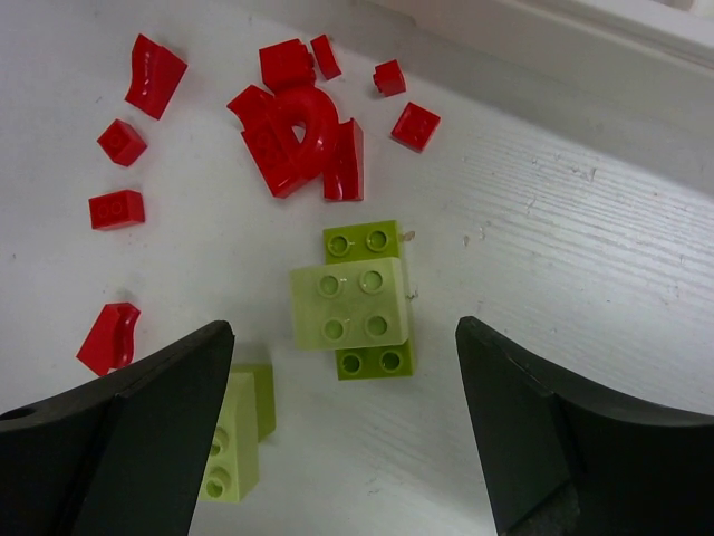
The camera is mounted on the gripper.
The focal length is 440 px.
Operator: Poking the lime yellow-green studded plastic brick near (231,475) so it drifts toward the green brick near (348,304): right or left side, as the camera sees it?
Robot: left
Operator: If this photo were printed on clear film and viewed from the back, would the lime yellow-green studded plastic brick near (231,475) be on the right or left of the green brick near (348,304)?
Robot: right
